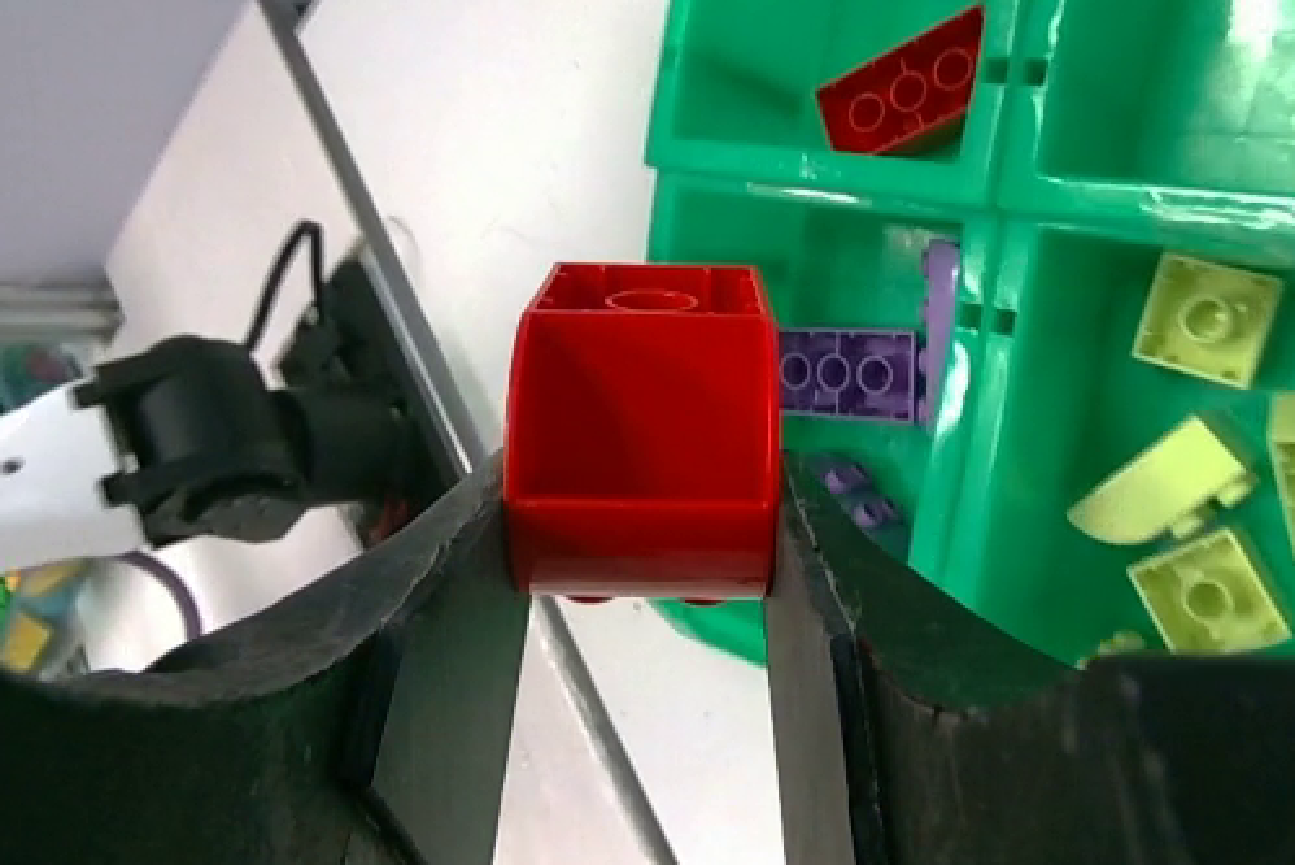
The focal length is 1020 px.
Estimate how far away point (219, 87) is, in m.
0.661
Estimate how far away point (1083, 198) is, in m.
0.248
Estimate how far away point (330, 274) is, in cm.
58.2
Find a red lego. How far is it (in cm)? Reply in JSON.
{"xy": [644, 385], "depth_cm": 12.4}
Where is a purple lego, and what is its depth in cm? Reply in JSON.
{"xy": [834, 372], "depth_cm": 36.4}
